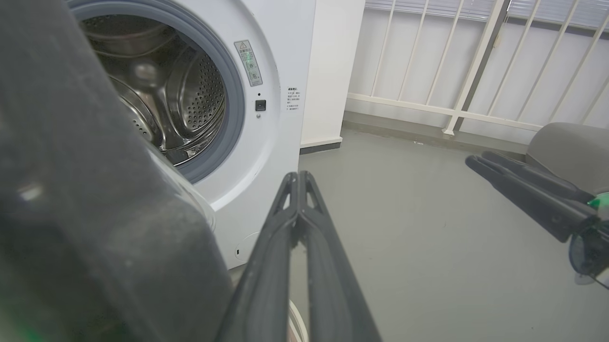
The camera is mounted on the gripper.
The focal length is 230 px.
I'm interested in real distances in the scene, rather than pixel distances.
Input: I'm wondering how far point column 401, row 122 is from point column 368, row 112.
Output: 27.8 centimetres
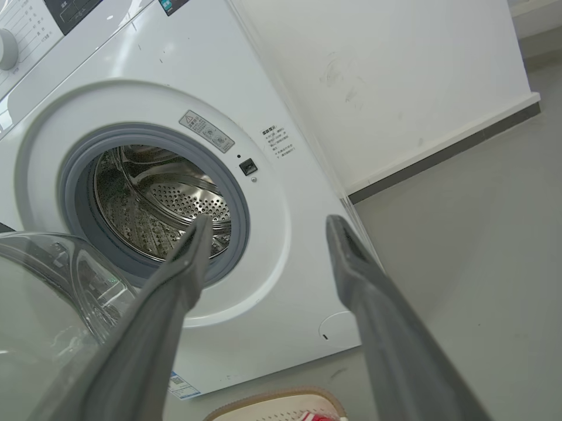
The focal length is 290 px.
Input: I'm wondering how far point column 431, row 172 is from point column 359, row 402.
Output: 77.8 centimetres
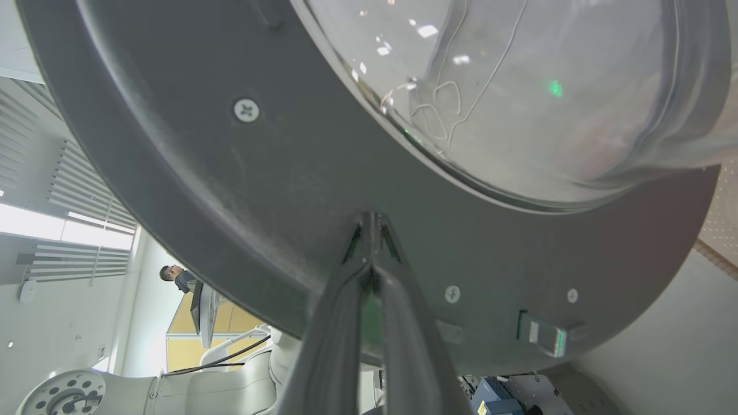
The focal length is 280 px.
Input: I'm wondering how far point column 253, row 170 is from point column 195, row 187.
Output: 1.8 centimetres
